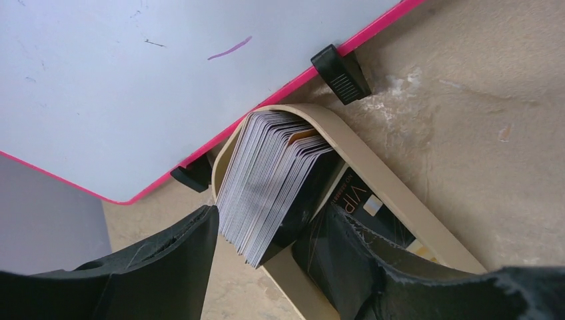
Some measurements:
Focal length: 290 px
Along the viewing direction, how far away is the gold oval metal tin located at [380, 180]? Use inches. Number only.
5.9

I need to know which is nearer the camera, the surface at [382, 18] or the pink-framed whiteboard located at [133, 80].
surface at [382, 18]

Please report the distance between the lens and the surface at [484, 79]. Use inches. Number only.
5.6

